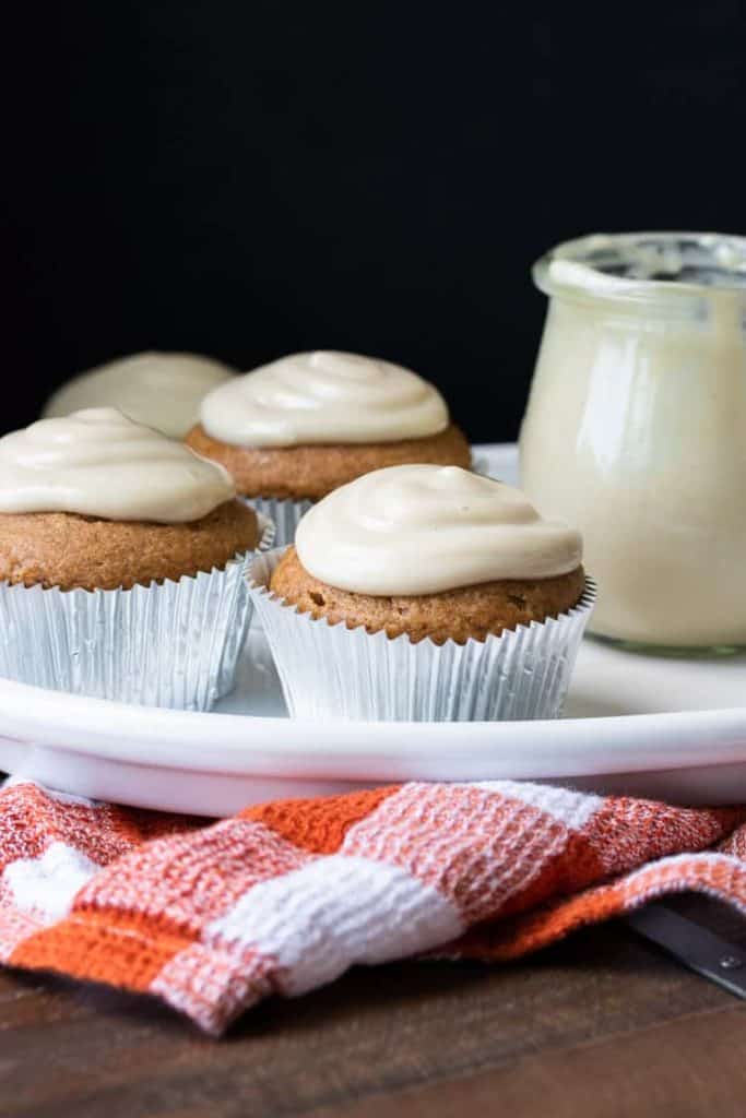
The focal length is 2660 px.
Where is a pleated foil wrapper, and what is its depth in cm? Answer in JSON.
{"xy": [416, 668], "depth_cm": 54.5}
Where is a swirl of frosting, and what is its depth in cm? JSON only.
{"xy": [429, 534], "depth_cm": 53.6}
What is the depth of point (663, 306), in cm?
58.7
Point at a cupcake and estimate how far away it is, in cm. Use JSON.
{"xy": [424, 603], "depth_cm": 54.0}
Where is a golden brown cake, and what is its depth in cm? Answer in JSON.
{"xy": [431, 607], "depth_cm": 53.9}
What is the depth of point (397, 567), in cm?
53.4
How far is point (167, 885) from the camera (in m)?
0.47
